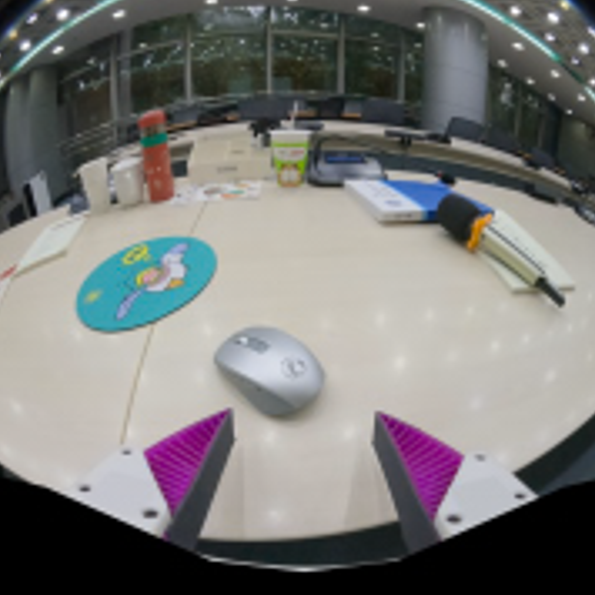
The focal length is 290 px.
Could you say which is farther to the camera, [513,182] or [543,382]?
[513,182]

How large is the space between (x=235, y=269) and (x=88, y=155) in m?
5.614

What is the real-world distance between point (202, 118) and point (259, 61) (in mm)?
2759

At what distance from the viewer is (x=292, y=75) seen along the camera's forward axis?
403.1 centimetres

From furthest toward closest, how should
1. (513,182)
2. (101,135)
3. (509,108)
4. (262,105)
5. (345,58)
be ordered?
(509,108) → (345,58) → (101,135) → (262,105) → (513,182)

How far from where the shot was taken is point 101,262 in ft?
1.338

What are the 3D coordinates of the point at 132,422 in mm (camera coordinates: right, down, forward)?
(-143, 106, 204)

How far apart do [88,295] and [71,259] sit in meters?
0.184

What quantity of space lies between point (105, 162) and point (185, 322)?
1.897 ft

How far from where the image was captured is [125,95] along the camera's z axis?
3.452m

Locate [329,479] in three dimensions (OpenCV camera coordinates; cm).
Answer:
(2.2, 12.7, 17.5)

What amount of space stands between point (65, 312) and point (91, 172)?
43.2 centimetres

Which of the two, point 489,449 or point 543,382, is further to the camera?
point 543,382

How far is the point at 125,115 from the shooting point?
3.704 meters

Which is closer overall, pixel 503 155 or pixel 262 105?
pixel 503 155

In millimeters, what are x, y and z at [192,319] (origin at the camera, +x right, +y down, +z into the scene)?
(-115, 23, 306)

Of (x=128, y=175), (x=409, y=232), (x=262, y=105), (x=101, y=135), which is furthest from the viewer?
(x=101, y=135)

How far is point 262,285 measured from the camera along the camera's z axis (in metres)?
0.351

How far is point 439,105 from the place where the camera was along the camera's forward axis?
3047 millimetres

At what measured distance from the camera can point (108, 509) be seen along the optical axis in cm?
5.6

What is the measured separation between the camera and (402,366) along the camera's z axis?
0.834ft

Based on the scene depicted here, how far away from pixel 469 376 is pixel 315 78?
5581mm

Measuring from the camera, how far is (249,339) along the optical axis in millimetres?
242
